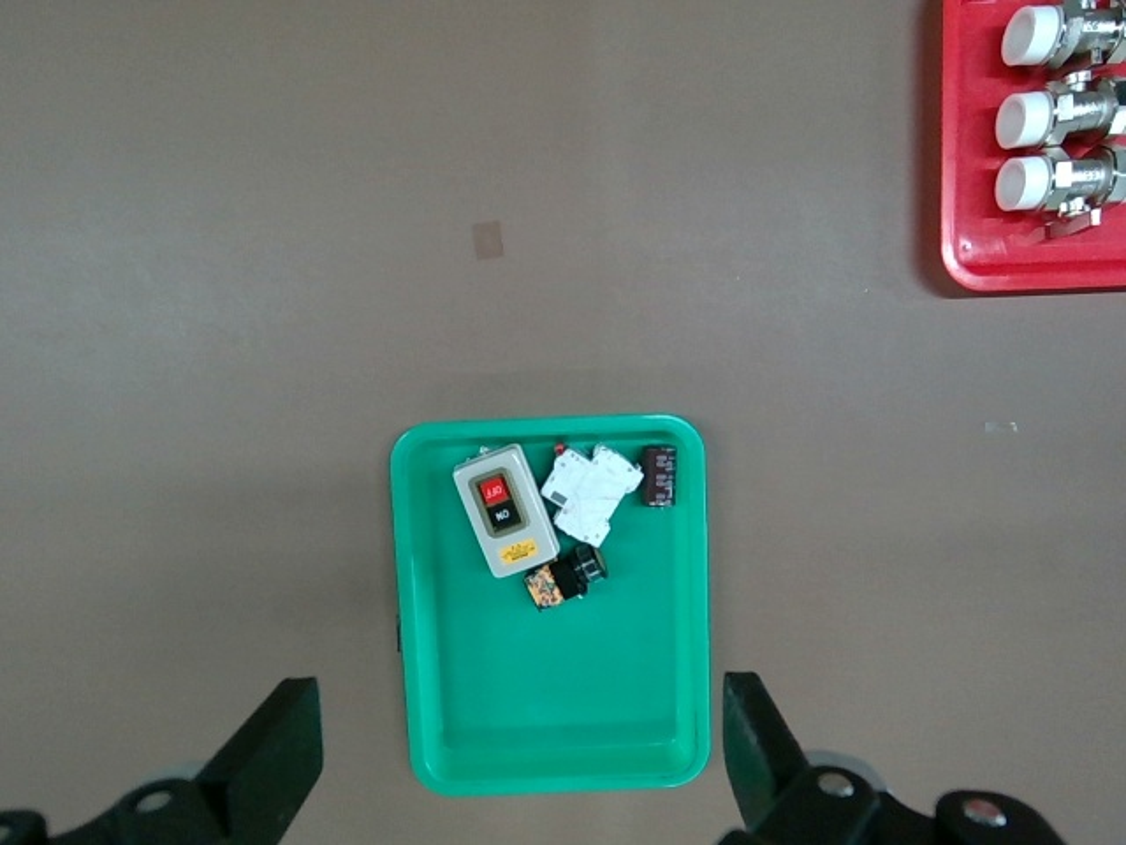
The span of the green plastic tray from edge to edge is 270 millimeters.
